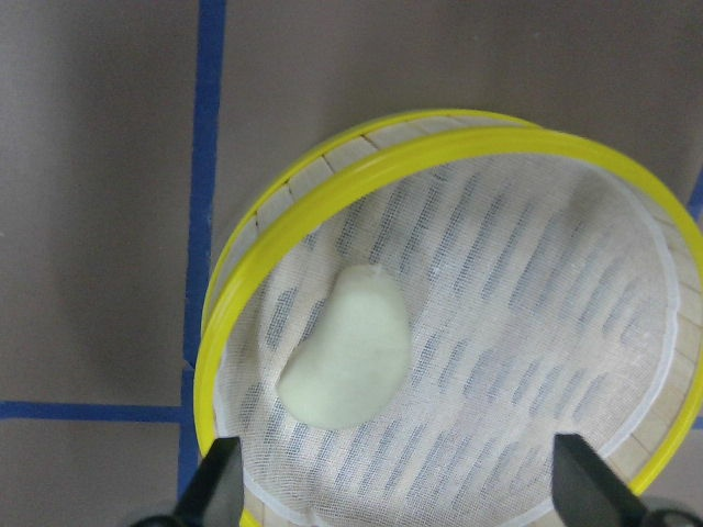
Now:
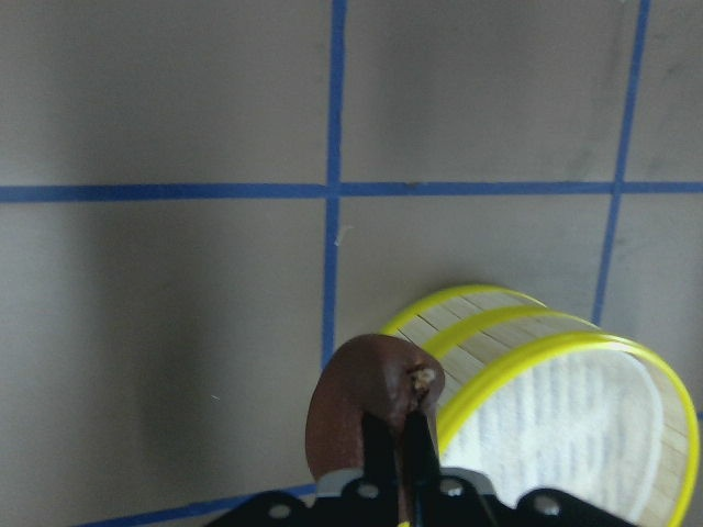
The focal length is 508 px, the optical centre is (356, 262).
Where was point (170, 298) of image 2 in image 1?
out of view
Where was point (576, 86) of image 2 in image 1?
out of view
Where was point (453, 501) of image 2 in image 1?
on the gripper
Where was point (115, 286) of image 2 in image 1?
out of view
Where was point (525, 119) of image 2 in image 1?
out of view
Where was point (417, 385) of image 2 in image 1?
moved
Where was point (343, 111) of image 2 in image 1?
out of view
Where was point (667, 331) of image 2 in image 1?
out of view
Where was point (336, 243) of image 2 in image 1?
out of view
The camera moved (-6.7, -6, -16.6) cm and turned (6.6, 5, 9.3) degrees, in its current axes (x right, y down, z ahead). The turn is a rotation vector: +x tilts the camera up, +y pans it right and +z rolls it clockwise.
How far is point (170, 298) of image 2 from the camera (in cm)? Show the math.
In image 1: out of view, so can't triangulate
Estimated depth ≈ 33.8 cm
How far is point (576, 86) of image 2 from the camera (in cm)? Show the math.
In image 1: out of view, so can't triangulate
Estimated depth ≈ 38.8 cm
